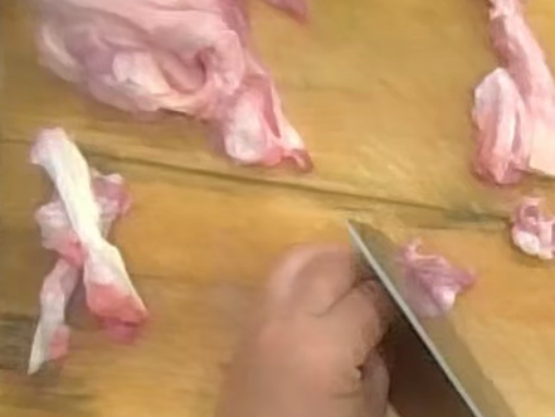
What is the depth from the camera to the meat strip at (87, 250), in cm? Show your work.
Edge pixels: (59, 127), (56, 360)
True size parallel to the image plane ~ 11.8 cm
Size in pixels = sqrt((59 - 56)**2 + (360 - 127)**2) = 233 px
Focal length ~ 890 px
Distance from the camera = focal length * true size / size in pixels = 890 * 11.8 / 233 = 45.1 cm
